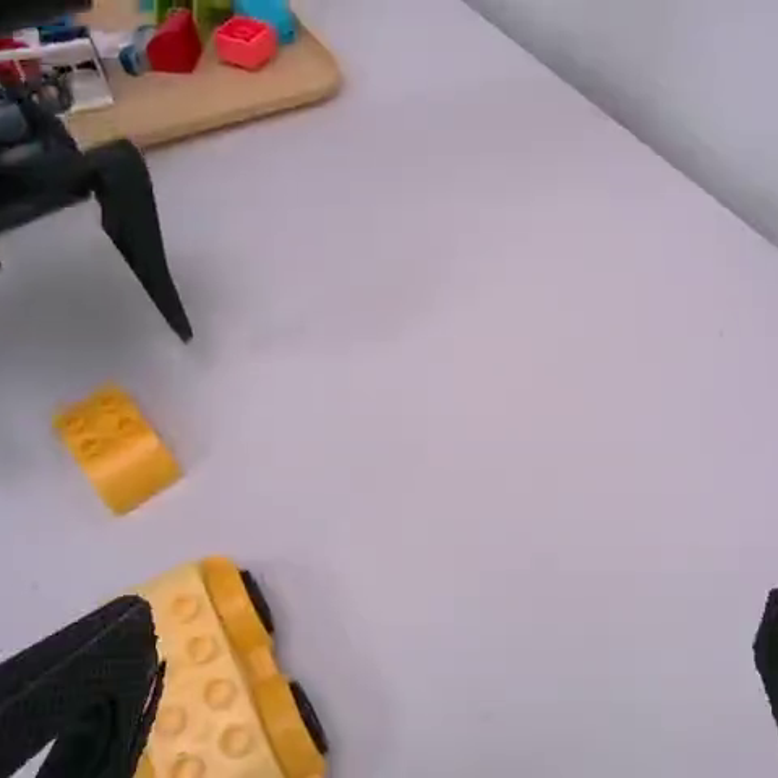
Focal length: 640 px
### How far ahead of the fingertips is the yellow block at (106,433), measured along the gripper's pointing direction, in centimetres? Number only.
17.2

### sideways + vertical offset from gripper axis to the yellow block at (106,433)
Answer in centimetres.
left: 15.6, down: 6.3

